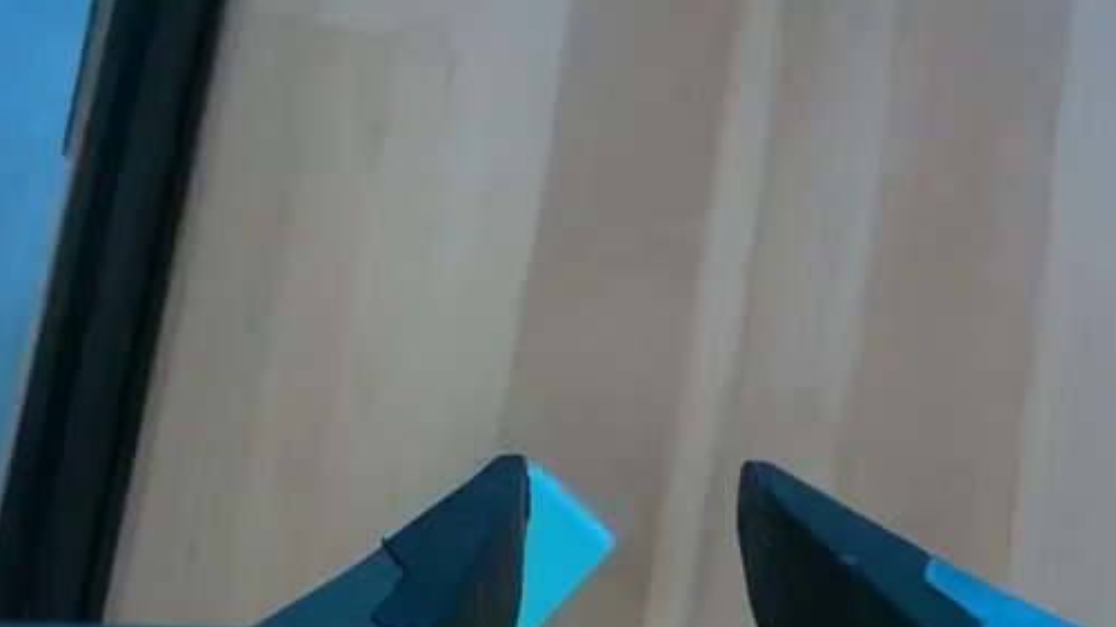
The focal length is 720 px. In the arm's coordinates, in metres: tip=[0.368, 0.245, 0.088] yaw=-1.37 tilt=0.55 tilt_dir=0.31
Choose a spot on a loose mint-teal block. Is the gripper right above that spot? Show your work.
Loose mint-teal block: pixel (563, 543)
Spot straight below the gripper: (630, 502)
Gap right in the image: about -0.017 m
Gap up in the image: about -0.011 m
Image right, in the arm's axes = (cos(yaw), sin(yaw)) = (cos(-1.37), sin(-1.37)) = (0.199, -0.980)
Image up, in the arm's axes = (-sin(yaw), cos(yaw)) = (0.980, 0.199)
Move = gap right * image right + gap up * image up = -0.017 * (0.199, -0.980) + (-0.011) * (0.980, 0.199) = (-0.014, 0.014) m
Goal = tip + move = (0.368, 0.245) + (-0.014, 0.014) = (0.354, 0.259) m
Distance to move = sqrt((-0.014)^2 + 0.014^2) = 0.01980 m
Lined up (within 0.02 m)? 0.01980 < 0.02, so yes
